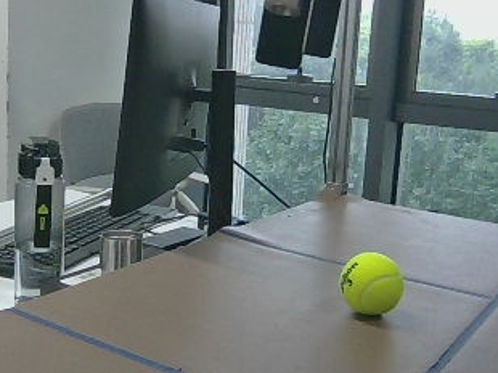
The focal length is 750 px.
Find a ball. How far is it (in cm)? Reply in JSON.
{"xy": [370, 278], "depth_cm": 78.8}
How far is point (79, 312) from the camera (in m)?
0.775
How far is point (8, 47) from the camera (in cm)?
234.3
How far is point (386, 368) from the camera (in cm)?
68.4
